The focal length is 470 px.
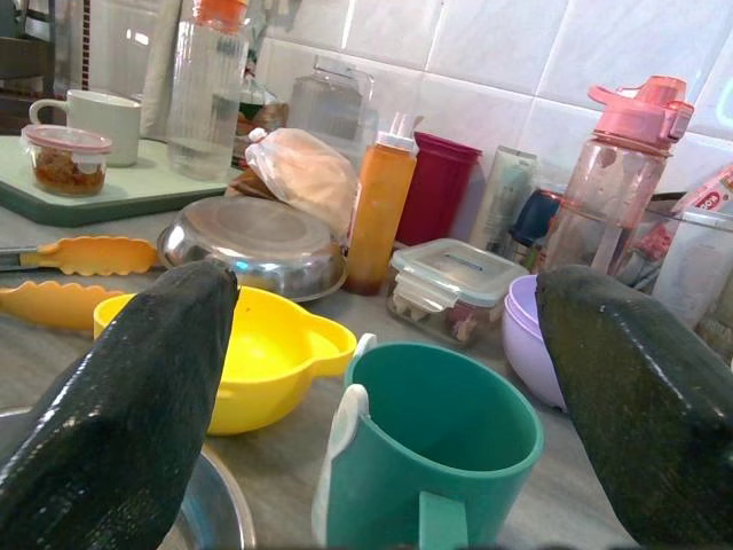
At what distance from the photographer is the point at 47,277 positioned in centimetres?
36.7

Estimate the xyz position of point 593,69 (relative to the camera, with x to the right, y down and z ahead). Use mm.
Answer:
(308, -266, 610)

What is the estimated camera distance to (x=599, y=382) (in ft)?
0.242

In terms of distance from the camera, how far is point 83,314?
30.4cm

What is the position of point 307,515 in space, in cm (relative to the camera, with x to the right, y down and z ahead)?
(-2.8, 12.1, 22.3)

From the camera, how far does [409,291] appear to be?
0.416m

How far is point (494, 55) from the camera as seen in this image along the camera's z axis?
2.233 ft

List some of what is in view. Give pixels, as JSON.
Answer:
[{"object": "mug", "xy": [430, 458]}]

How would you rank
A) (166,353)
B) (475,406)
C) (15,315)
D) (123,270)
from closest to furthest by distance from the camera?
(166,353) < (475,406) < (15,315) < (123,270)

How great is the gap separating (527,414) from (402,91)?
2.208ft

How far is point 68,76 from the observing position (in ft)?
3.395

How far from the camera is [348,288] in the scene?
1.598ft

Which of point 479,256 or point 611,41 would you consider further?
point 611,41

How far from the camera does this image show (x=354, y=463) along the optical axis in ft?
0.543

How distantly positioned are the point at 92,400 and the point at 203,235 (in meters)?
0.363

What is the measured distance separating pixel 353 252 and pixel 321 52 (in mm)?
535

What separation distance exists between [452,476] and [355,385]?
0.044 m

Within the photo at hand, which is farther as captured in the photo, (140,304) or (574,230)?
(574,230)
